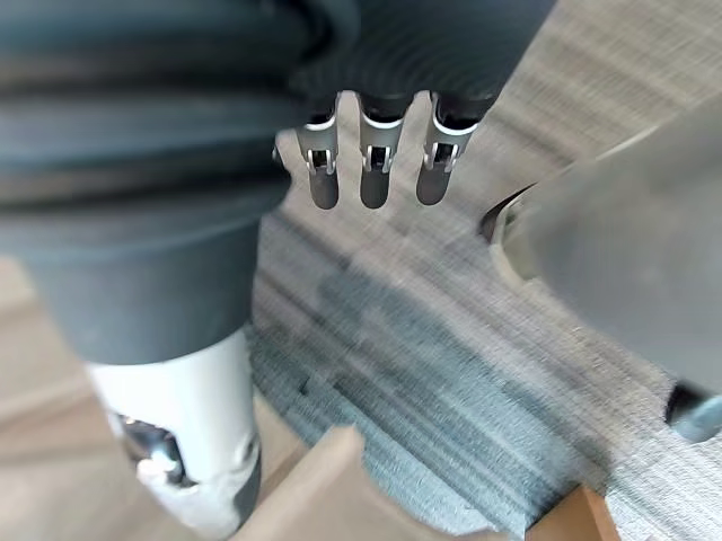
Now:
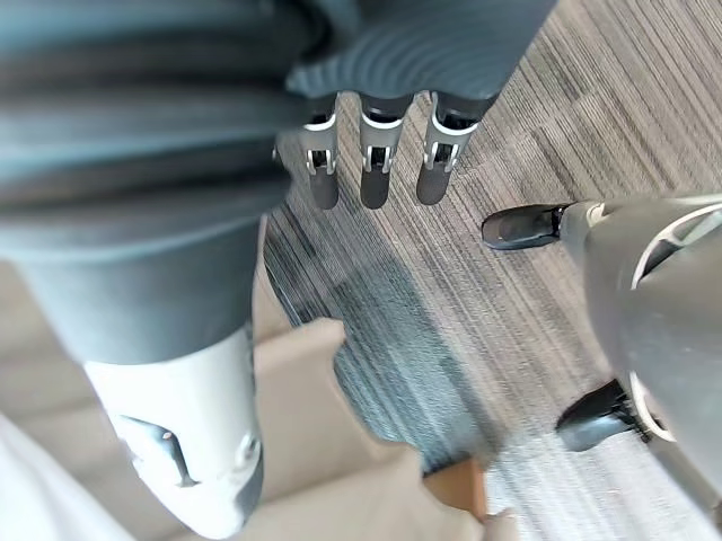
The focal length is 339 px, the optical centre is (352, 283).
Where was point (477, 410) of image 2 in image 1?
[566, 430]
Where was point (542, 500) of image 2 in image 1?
[684, 509]
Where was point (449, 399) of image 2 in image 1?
[529, 427]
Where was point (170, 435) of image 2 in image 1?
on the gripper
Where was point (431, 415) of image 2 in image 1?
[516, 451]
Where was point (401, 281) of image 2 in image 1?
[423, 317]
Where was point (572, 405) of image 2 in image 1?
[674, 389]
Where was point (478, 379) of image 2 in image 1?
[552, 394]
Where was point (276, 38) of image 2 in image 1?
on the gripper
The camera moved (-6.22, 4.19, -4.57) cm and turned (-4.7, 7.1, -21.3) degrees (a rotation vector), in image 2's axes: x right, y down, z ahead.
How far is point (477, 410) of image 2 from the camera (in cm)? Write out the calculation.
In image 1: (566, 430)
Lens distortion: small
Corrected for the turn = (566, 430) rotated by (4.7, -7.1, 21.3) degrees = (450, 445)
Parallax in y = 445 - 410 = 35 px
Pixels from centre = 445 - 283 = 162 px
Depth = (focal length * move down - pixels from centre * move ahead) / parallax = (339 * 4.19 - 162 * (-4.57)) / 35 = (1420.41 - (-740.34)) / 35 = 2160.75 / 35 = 61.7 cm
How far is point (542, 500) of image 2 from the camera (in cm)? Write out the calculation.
In image 1: (684, 509)
Lens distortion: too large to triangulate
Estimated depth: about 60.8 cm
